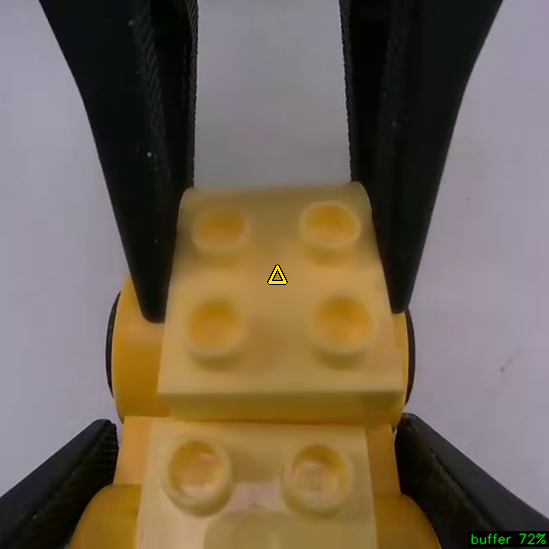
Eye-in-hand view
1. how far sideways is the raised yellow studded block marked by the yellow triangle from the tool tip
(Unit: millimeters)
right 3 mm
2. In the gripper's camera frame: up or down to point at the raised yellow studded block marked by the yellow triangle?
up
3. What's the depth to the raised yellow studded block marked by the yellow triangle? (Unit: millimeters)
~68 mm
